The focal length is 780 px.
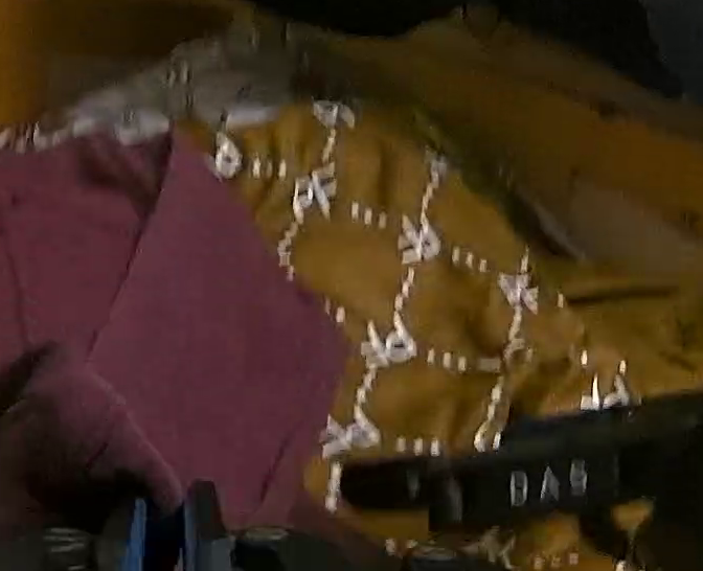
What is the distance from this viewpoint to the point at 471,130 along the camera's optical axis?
2.156ft

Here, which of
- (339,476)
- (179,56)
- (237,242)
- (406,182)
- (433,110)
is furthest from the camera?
(433,110)

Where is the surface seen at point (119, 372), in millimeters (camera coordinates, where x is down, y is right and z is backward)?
(40, -106, -343)

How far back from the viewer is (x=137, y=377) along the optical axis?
34.6 cm

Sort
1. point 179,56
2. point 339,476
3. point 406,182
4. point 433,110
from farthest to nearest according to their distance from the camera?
point 433,110 > point 179,56 > point 406,182 > point 339,476

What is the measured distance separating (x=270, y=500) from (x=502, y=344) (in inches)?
6.59

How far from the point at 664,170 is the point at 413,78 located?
235 millimetres

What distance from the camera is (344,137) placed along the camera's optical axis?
1.627 feet

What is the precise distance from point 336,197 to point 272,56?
0.519 ft

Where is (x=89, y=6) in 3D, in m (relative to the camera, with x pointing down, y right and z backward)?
(-0.225, -0.200, -0.565)

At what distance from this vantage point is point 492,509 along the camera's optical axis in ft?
0.75

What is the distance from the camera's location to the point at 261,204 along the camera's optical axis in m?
0.46

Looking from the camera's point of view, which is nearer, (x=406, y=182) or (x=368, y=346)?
(x=368, y=346)

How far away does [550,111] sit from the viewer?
2.037 ft

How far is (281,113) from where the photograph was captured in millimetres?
493

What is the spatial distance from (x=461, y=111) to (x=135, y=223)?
346 mm

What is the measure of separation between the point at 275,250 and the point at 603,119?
12.25 inches

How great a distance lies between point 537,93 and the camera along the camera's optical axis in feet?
2.04

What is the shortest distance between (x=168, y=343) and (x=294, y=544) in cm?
28.0

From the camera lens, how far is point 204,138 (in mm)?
475

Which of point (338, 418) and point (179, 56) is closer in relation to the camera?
point (338, 418)

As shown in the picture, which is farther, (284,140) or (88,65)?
(88,65)

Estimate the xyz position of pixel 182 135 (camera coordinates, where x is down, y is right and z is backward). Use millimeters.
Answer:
(-93, -102, -465)
